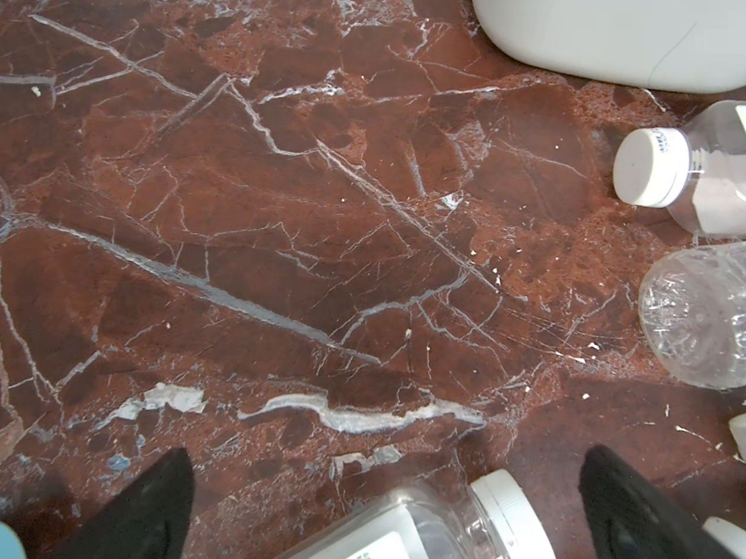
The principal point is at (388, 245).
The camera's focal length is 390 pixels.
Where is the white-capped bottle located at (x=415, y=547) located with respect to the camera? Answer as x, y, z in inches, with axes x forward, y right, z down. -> (6.0, 0.4, 4.3)
